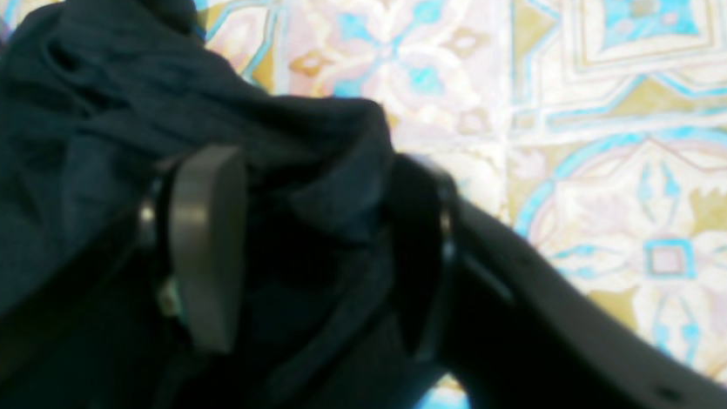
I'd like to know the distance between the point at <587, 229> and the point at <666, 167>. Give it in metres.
around 0.032 m
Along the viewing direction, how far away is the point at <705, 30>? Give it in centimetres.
around 17.7 cm
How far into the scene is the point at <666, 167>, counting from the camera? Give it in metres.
around 0.171 m
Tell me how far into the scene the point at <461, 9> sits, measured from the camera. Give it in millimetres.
around 200 mm
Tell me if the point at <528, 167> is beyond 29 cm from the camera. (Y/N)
N
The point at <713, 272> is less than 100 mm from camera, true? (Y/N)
N
